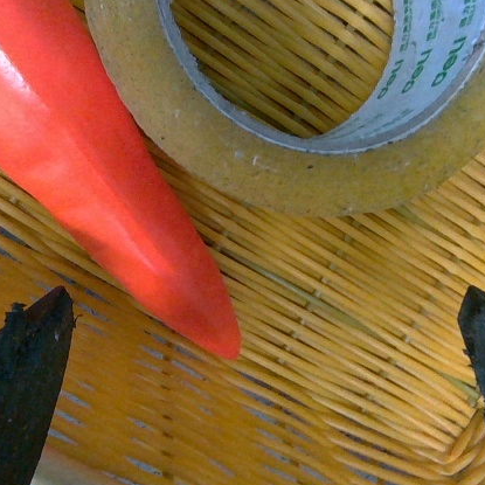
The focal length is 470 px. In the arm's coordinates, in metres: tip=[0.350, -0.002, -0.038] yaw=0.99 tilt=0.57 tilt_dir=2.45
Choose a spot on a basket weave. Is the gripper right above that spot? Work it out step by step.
Basket weave: at (350, 394)
Where the gripper would land: (231, 279)
Error right in the picture ≈ 0.045 m
Error up in the picture ≈ -0.042 m
Picture right, in the arm's axes = (cos(yaw), sin(yaw)) = (cos(0.99), sin(0.99)) = (0.549, 0.836)
Picture up, in the arm's axes = (-sin(yaw), cos(yaw)) = (-0.836, 0.549)
Move = error right × picture right + error up × picture up = 0.045 × (0.549, 0.836) + (-0.042) × (-0.836, 0.549) = (0.060, 0.015) m
Goal = tip + move = (0.350, -0.002) + (0.060, 0.015) = (0.410, 0.013) m
Length of the move = √(0.060² + 0.015²) = 0.062 m
Lined up (within 0.02 m)? 0.062 ≥ 0.02, so no
